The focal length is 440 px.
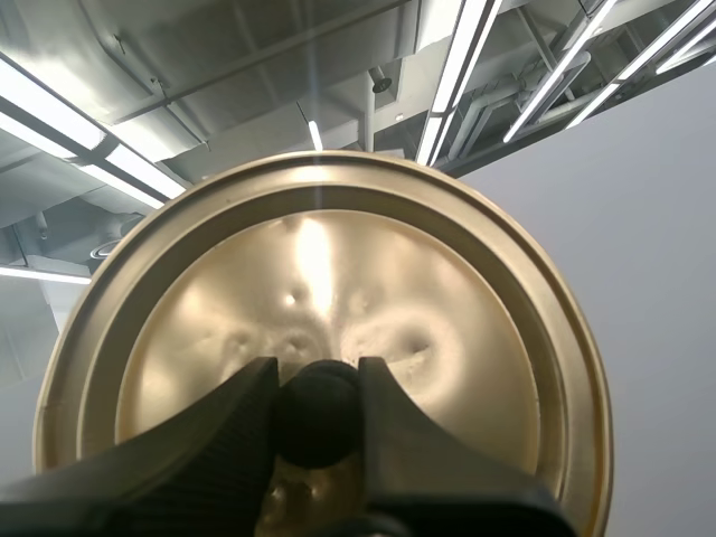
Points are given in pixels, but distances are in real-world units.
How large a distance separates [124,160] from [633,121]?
1377mm

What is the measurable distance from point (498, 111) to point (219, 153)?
261.2 centimetres

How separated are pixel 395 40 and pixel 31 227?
256.7 centimetres

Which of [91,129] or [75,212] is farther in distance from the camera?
[75,212]

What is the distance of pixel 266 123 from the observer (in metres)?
2.714

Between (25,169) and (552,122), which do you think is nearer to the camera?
(25,169)

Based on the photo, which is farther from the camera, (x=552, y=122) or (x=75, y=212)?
(x=552, y=122)

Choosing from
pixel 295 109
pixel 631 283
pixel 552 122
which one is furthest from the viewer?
pixel 552 122

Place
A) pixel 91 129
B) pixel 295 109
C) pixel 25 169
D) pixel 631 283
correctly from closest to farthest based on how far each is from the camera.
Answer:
pixel 631 283
pixel 91 129
pixel 25 169
pixel 295 109

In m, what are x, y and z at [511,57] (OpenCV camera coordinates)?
(1.107, -1.594, 3.277)

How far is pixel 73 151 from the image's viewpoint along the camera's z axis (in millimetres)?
1187

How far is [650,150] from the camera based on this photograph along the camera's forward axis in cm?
52.3

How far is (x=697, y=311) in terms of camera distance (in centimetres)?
45.4

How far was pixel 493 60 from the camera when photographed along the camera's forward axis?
3239 mm

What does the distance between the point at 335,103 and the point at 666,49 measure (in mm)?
2649

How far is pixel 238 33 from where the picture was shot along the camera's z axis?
1.970 metres

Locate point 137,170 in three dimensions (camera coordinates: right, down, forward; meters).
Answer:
(-0.775, -0.328, 1.462)

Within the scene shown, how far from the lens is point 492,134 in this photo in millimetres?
4459

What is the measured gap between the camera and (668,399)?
0.432 m

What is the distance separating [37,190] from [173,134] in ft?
2.591

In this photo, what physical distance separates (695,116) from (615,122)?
91 mm

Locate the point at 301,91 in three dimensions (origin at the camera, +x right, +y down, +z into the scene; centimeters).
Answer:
(-36.9, -100.8, 248.0)

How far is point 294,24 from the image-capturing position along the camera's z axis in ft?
6.624
